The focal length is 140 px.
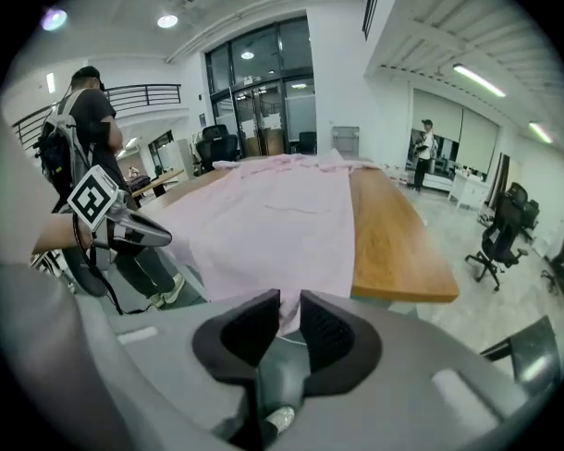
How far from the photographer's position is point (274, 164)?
679 millimetres

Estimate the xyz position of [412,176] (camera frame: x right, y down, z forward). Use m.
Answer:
(3.389, -1.253, 2.665)

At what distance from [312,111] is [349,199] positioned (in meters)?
4.213

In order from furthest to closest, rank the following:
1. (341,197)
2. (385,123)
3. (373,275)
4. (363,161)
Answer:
(385,123) > (363,161) > (341,197) > (373,275)

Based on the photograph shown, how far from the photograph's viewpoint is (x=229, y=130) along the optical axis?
416.0cm

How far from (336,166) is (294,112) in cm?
410.9

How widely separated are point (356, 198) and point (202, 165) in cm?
196.1

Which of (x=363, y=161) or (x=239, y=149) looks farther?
(x=239, y=149)

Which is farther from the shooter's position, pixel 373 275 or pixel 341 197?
pixel 341 197

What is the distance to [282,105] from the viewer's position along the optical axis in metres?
3.210

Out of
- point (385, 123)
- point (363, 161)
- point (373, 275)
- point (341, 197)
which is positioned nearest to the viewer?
point (373, 275)

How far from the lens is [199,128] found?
4.062m

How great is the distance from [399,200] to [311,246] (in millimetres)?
303

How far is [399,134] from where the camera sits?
7.784 feet

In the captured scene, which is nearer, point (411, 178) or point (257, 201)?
point (257, 201)

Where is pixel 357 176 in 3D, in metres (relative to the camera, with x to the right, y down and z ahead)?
(0.282, -0.186, 0.466)

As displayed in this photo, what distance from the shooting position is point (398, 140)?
2464mm

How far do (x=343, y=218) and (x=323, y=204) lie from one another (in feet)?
0.202

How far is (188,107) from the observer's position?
3659 millimetres

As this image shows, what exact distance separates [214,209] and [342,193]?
1.091ft

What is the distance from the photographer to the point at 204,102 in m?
3.418

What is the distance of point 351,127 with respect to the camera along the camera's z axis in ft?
8.909

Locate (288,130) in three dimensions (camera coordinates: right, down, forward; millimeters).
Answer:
(186, -2825, 3666)
